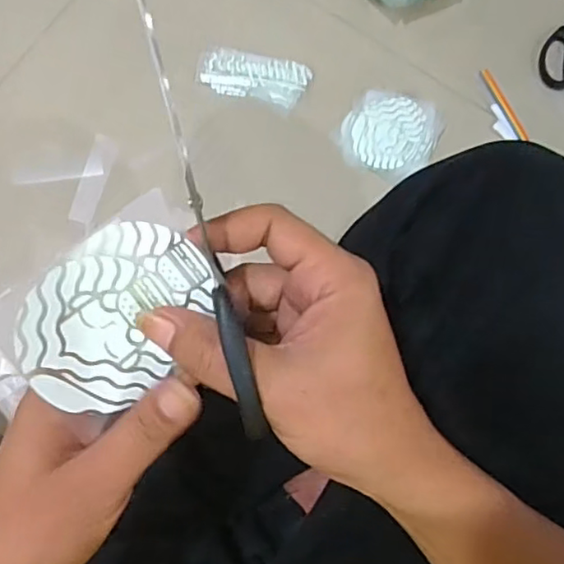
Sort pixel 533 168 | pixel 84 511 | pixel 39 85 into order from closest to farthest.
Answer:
pixel 84 511, pixel 533 168, pixel 39 85

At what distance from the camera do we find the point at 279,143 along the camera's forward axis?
0.617 m

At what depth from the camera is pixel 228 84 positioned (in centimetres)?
63.4

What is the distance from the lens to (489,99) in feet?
2.081

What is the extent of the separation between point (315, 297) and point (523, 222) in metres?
0.139

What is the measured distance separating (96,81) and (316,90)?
22.5 cm

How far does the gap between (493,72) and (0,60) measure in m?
0.509

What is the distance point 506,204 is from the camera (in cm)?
33.1

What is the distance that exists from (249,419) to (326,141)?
41.9 cm

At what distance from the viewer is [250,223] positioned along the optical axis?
0.277m

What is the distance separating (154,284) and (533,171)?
211mm

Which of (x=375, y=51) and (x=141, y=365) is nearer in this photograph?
(x=141, y=365)

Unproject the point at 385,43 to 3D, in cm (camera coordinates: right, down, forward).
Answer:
(11.0, -25.5, 65.0)

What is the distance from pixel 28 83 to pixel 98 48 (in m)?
0.079

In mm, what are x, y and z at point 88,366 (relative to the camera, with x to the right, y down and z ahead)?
(-84, 37, 266)

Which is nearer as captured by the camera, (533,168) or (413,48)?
(533,168)

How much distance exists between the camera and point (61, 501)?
0.252 m

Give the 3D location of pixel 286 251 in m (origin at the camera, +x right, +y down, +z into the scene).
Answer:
(0.002, -0.013, 0.274)

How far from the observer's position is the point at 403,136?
61.8 centimetres

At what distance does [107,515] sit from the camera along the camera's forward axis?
260 millimetres

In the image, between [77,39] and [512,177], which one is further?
[77,39]

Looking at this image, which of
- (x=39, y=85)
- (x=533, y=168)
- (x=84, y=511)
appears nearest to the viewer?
(x=84, y=511)

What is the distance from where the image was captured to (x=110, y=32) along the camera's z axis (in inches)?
24.43
